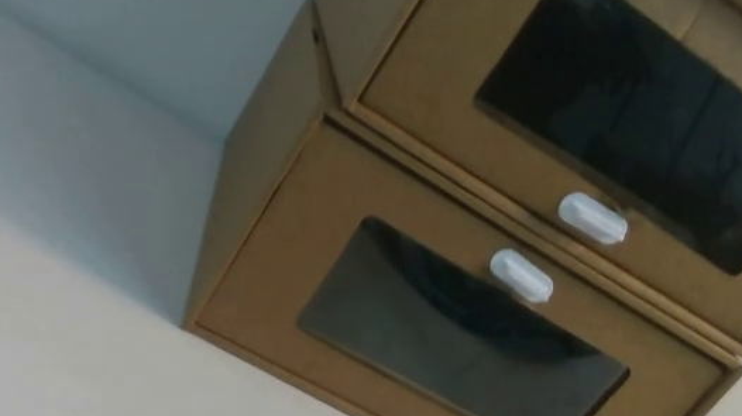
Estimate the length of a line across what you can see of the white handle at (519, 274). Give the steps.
Physical size ≈ 3.5 cm
Edges: (494, 255), (549, 297)
Apparent size = √((549 − 494)² + (297 − 255)²) = 69 px
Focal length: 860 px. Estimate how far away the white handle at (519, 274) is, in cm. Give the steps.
Distance from the camera = focal length × physical size / apparent size = 860 × 3.5 / 69 = 43.6 cm
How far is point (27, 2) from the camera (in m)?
0.542
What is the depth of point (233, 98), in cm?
57.7
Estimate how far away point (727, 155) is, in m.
0.389
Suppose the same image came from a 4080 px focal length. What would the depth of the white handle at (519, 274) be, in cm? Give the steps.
Distance from the camera = focal length × physical size / apparent size = 4080 × 3.5 / 69 = 207.0 cm
